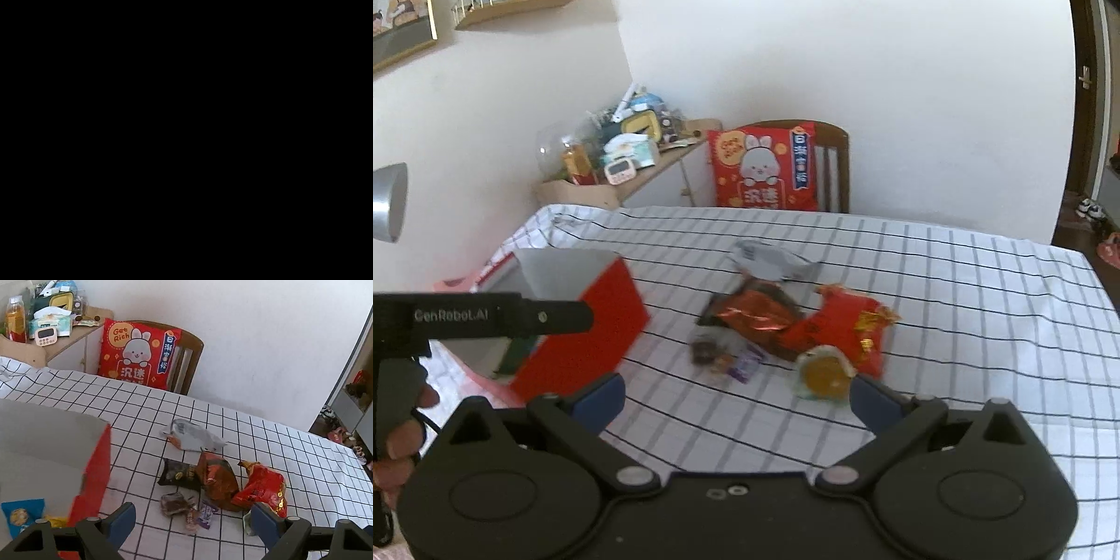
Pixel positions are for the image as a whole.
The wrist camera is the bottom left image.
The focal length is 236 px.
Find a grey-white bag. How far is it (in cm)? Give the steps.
Pixel: (194, 436)
Edges: (188, 451), (199, 425)
Size in pixels = sqrt((199 - 188)**2 + (451 - 425)**2) = 28 px
Real size ~ 5.4 cm
Depth = focal length * real size / size in pixels = 236 * 5.4 / 28 = 45.5 cm
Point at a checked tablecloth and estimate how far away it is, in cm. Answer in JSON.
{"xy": [306, 460], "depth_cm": 54.4}
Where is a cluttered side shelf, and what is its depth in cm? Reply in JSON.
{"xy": [39, 321], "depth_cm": 60.3}
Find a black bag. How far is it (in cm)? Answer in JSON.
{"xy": [178, 474], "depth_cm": 37.4}
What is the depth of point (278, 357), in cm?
112.8
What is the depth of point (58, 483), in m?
0.323
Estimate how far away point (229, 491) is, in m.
0.354
